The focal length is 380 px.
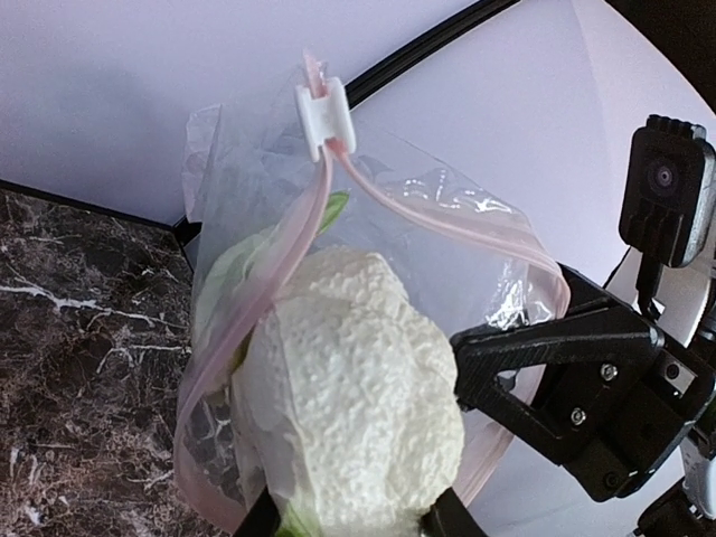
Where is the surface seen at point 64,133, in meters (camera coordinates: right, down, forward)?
(-0.328, -0.157, 0.339)

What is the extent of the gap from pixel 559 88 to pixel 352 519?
710mm

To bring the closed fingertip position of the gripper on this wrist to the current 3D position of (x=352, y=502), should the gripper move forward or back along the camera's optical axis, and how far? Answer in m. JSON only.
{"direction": "back", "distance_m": 0.034}

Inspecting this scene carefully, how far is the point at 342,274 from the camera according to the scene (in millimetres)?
91

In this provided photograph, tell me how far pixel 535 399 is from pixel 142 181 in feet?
1.833

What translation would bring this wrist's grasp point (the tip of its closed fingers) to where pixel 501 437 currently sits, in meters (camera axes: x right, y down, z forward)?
(0.057, 0.011, 0.039)

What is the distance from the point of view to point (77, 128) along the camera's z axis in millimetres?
347

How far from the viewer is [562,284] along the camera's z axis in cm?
12.5

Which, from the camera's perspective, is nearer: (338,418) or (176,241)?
(338,418)

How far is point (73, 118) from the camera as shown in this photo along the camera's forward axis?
33.2cm

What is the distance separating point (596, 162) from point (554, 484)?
0.534 m

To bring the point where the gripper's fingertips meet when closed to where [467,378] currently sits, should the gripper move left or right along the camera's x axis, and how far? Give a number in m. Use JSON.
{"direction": "right", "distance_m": 0.034}

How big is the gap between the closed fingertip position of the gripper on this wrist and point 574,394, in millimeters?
89

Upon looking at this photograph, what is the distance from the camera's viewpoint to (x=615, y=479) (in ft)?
0.352

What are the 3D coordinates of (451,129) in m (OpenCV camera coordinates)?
(0.171, -0.234, 0.594)

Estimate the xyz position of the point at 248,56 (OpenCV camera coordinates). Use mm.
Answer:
(-130, -278, 436)

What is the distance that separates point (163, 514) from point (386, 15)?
0.691 metres

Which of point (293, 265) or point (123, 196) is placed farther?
point (123, 196)

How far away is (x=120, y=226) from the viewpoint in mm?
473

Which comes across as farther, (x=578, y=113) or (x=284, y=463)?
(x=578, y=113)

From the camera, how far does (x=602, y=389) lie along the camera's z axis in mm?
116

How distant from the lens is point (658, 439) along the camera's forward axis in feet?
0.339

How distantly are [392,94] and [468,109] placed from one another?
135 mm

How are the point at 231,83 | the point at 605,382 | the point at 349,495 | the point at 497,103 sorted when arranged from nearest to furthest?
the point at 349,495, the point at 605,382, the point at 231,83, the point at 497,103

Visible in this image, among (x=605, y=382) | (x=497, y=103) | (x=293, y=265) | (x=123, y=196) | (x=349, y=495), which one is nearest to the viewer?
(x=349, y=495)

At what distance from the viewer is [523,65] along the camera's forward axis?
1.861 ft

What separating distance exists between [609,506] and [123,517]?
0.708m
